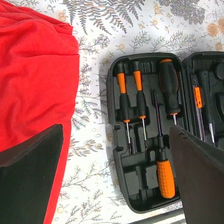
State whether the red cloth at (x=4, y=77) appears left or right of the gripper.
Left, as far as I can tell.
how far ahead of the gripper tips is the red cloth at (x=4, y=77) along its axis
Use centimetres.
The red cloth at (x=4, y=77) is 11.0 centimetres ahead.
